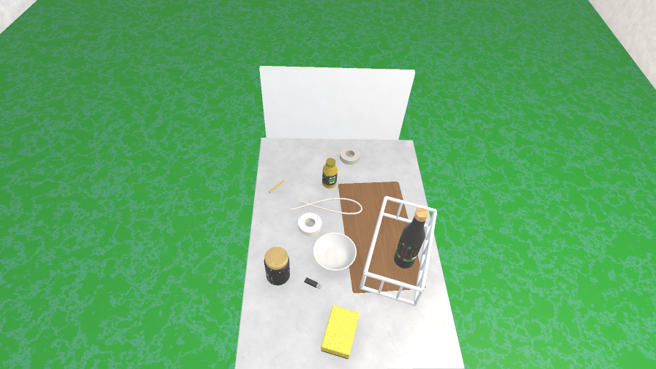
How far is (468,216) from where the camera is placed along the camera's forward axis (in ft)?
7.918

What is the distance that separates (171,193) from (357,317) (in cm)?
175.6

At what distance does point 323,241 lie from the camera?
45.99 inches

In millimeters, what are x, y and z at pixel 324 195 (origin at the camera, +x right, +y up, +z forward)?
(-11, -37, 1298)

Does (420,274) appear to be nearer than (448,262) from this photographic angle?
Yes

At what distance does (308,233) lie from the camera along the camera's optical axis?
1.190 meters

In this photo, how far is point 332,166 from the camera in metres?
1.251

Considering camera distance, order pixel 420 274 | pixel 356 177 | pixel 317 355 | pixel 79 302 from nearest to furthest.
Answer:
1. pixel 317 355
2. pixel 420 274
3. pixel 356 177
4. pixel 79 302

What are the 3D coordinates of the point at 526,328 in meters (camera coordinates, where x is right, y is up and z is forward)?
(0.987, -0.715, 1.991)

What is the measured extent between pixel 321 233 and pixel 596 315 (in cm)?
171.3

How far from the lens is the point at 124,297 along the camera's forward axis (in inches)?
78.46

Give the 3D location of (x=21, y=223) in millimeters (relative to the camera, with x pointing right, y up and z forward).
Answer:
(-1708, -218, 2234)

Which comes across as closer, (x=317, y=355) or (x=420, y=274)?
(x=317, y=355)

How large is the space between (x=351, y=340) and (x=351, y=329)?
0.093 ft

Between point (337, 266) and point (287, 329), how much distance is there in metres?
0.222

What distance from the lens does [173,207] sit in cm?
235.2

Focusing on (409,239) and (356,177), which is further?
(356,177)

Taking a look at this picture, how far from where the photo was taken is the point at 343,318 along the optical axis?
3.309 feet

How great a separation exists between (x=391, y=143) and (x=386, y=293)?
59.7cm

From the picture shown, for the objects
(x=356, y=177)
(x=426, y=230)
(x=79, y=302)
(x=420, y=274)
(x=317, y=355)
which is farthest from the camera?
(x=79, y=302)

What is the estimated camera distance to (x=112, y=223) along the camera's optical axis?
2262 millimetres

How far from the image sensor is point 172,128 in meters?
2.773

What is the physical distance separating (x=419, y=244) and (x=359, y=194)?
1.051 ft
